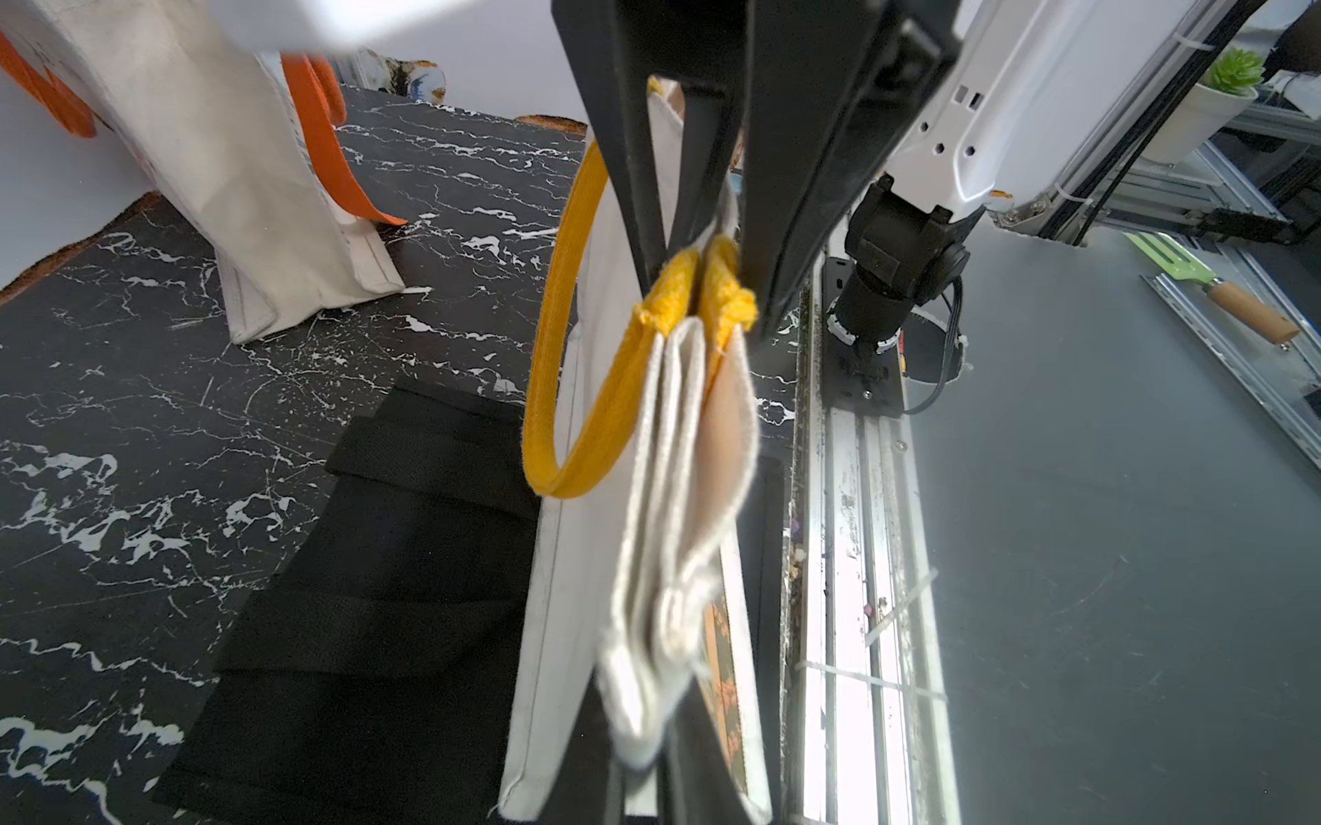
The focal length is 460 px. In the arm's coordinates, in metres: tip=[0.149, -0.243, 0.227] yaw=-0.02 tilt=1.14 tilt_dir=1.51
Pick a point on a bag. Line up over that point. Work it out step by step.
Bag: pixel (664, 534)
Where the gripper would land: (646, 662)
Gap right in the picture ~ 0.001 m
Gap up in the picture ~ 0.012 m
Picture right, in the arm's axes = (cos(yaw), sin(yaw)) = (cos(-0.02), sin(-0.02)) = (1.000, -0.020)
Picture up, in the arm's axes = (-sin(yaw), cos(yaw)) = (0.020, 1.000)
Move = gap right * picture right + gap up * picture up = 0.001 * (1.000, -0.020) + 0.012 * (0.020, 1.000) = (0.001, 0.012) m
Target = tip + move = (0.149, -0.243) + (0.001, 0.012) = (0.150, -0.231) m
Length of the move = sqrt(0.001**2 + 0.012**2) = 0.012 m
Lined up before moving (within 0.02 m)? 0.012 < 0.02, so yes
